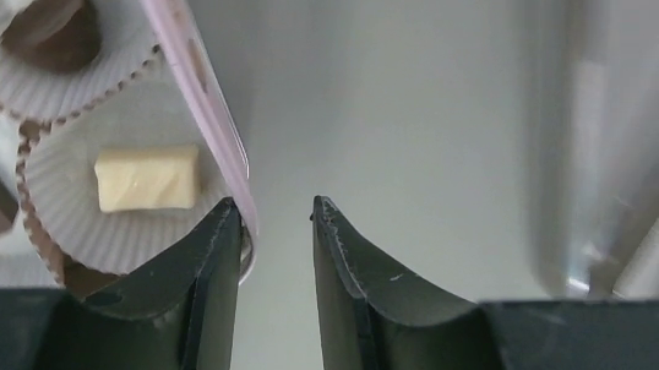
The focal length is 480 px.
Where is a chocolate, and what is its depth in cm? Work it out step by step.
Location: (53, 36)
Edges: (18, 58), (96, 12)
Apparent span = sqrt((96 - 18)^2 + (58 - 12)^2) = 91 px
Actual span: about 3.1 cm
Distance = focal length * actual span / apparent span = 480 * 3.1 / 91 = 16.4 cm
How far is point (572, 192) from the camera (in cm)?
21.4
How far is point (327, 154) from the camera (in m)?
0.195
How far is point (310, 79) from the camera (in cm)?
18.3
